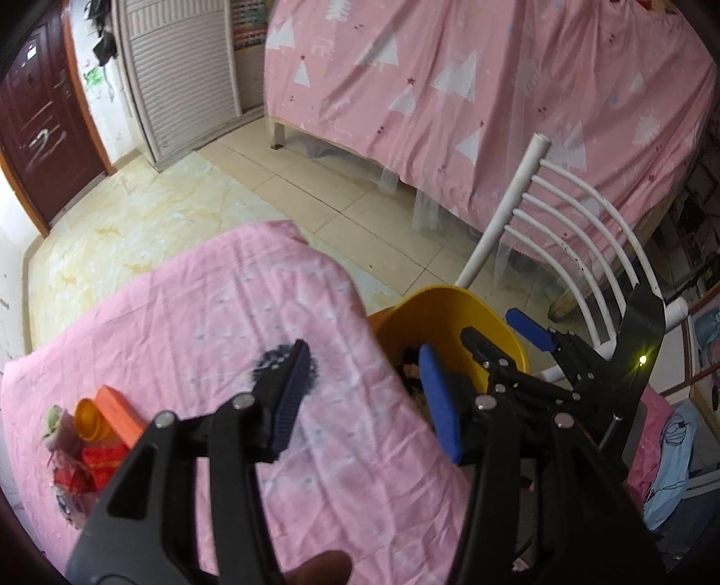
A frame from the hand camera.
Input: I need to know: is point (451, 63) nearer the camera than point (521, 267) is?
Output: yes
Input: Distance of point (521, 267) relative to point (267, 312)?
Output: 48.1 inches
Input: Which object has the greater depth, point (486, 323) or point (266, 77)?
Output: point (266, 77)
Input: the camera and point (273, 353) more than 4 inches apart?
Output: yes
Input: depth of point (267, 312)
Output: 9.0 inches
